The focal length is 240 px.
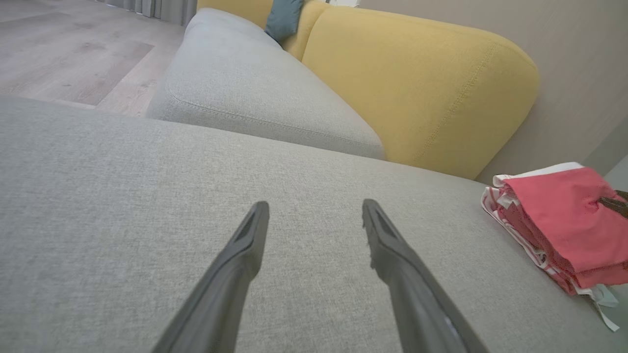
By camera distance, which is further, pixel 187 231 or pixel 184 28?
pixel 184 28

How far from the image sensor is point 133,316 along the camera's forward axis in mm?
109

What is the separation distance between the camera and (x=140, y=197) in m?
0.165

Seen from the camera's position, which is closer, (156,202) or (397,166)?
(156,202)

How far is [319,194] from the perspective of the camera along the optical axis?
24.3 centimetres

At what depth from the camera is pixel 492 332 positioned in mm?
178

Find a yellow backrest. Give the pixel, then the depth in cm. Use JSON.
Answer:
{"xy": [417, 83], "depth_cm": 64.3}

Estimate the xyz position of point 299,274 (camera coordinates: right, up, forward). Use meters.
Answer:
(-0.010, -0.058, 0.159)

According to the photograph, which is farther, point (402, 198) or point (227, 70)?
point (227, 70)

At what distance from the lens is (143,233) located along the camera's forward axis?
0.144 m

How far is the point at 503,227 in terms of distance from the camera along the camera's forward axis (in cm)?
34.5

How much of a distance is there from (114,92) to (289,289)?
131.0cm

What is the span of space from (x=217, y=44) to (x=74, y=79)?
75.0cm

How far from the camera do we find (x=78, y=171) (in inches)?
6.55

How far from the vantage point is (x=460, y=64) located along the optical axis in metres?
0.549

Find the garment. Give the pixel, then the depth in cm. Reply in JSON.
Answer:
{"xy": [564, 225], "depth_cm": 27.0}

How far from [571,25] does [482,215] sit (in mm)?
692

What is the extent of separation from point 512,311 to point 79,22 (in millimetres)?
2704

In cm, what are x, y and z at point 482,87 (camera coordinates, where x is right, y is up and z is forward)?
(38.7, 23.0, 53.9)
